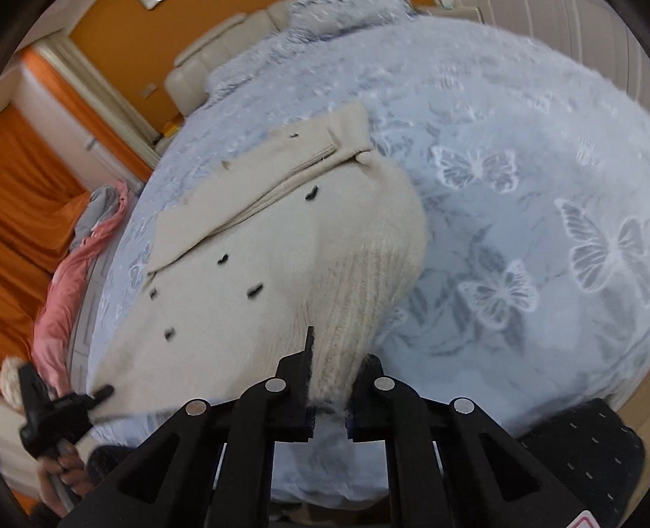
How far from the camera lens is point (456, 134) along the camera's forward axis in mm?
304

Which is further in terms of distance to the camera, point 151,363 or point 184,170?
point 184,170

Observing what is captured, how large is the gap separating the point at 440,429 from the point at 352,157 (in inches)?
13.72

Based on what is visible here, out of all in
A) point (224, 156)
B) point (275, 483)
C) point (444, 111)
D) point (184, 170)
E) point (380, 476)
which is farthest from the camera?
point (184, 170)

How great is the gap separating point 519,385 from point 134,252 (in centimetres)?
85.3

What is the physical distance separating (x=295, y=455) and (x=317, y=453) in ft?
0.077

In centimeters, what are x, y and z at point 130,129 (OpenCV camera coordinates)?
(-154.6, -107.9, 141.2)

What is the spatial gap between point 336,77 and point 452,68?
33.5cm

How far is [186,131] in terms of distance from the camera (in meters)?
1.150

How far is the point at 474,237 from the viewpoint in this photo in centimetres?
22.6

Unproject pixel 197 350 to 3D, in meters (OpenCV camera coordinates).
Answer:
(-0.157, 0.105, 0.278)

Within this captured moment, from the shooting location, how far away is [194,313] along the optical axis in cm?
31.8

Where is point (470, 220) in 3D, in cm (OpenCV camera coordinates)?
(15.1, -4.7, 23.6)

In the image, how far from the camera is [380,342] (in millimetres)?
220

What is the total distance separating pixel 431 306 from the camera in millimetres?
215

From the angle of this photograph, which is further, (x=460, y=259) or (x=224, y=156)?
(x=224, y=156)

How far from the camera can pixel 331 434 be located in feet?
0.644

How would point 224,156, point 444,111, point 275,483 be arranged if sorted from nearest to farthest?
point 275,483 < point 444,111 < point 224,156

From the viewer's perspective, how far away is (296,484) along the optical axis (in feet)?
0.626

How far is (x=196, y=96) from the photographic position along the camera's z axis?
4.509ft

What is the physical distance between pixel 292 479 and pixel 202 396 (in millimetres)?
134

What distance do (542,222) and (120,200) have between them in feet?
7.176
